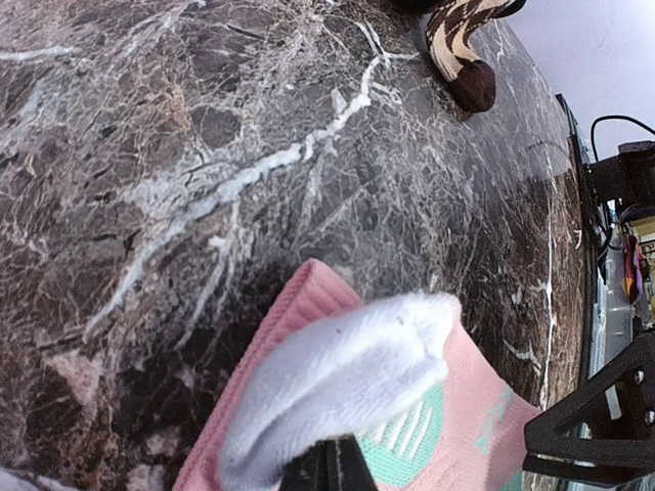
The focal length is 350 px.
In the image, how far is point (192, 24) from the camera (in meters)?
0.11

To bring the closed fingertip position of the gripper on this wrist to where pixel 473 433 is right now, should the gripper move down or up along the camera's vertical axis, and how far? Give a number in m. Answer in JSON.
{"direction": "down", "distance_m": 0.035}

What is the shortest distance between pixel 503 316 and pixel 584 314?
0.741 ft

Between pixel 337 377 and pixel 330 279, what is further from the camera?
pixel 330 279

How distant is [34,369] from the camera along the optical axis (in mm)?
64

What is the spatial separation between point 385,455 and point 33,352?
10.9 cm

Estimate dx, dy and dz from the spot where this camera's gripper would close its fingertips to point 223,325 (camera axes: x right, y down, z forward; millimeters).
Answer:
(-29, -29, 6)

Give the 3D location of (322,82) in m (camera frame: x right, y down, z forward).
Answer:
(0.002, -0.071, 0.140)

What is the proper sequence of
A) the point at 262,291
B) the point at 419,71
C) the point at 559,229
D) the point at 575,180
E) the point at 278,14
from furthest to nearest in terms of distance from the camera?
the point at 575,180, the point at 559,229, the point at 419,71, the point at 278,14, the point at 262,291

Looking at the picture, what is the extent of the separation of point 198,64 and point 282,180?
0.05 metres

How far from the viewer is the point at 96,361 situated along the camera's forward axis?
2.92 inches

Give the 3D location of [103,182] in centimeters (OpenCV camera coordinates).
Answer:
(-6.0, -1.8, 8.4)

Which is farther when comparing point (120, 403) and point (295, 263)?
point (295, 263)

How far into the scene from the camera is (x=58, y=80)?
0.08m

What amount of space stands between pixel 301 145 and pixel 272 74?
0.106 feet

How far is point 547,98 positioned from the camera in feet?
1.34

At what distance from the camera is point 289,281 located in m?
0.11

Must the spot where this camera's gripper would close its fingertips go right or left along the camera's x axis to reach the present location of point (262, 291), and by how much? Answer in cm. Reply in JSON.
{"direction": "left", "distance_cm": 1.9}

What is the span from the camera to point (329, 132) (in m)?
0.14

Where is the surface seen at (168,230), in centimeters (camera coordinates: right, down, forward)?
(-4.2, -0.5, 9.3)

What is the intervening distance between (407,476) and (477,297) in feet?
0.33

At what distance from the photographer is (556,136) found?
376 millimetres

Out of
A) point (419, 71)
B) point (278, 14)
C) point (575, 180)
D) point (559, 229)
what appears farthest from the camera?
point (575, 180)

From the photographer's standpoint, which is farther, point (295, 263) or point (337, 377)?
point (295, 263)

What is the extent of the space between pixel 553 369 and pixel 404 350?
0.23 meters

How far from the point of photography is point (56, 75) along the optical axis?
78mm

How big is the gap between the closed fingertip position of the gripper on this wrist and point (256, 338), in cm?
3.3
